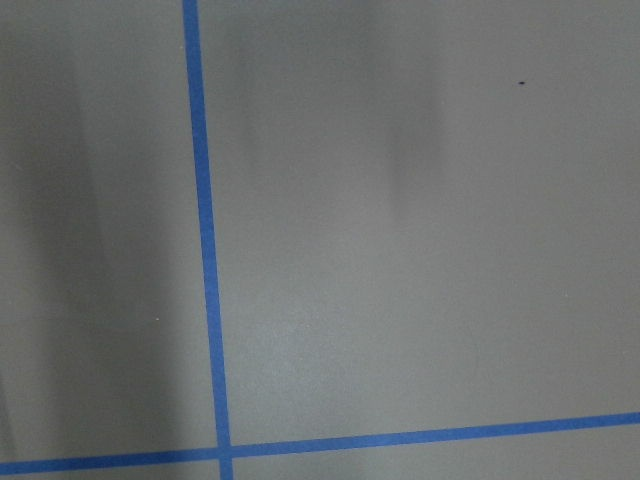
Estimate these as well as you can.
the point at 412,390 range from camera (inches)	14.0
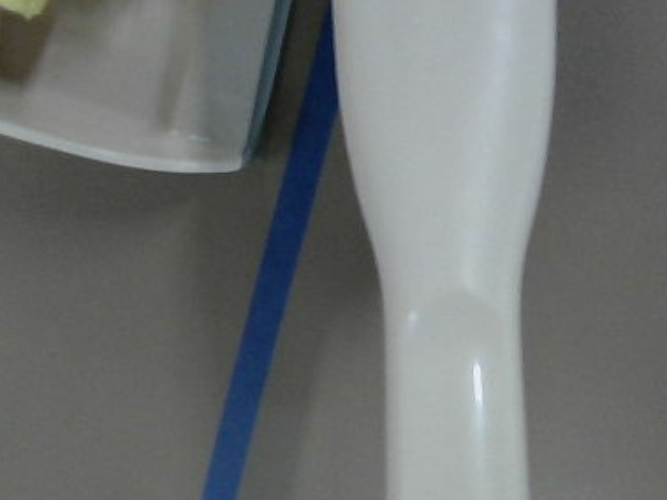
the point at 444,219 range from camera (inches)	5.1
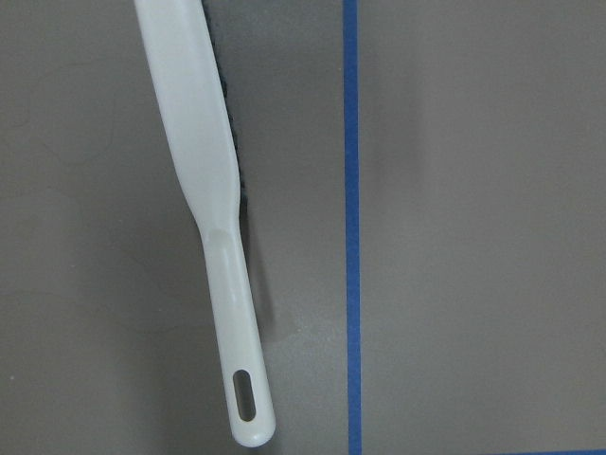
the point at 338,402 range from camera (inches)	13.1
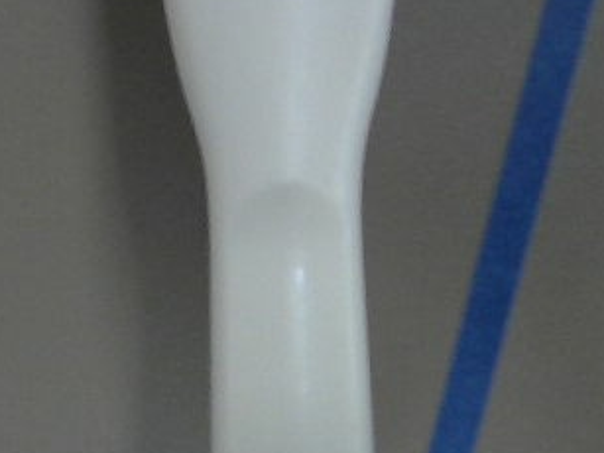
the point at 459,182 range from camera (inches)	8.4
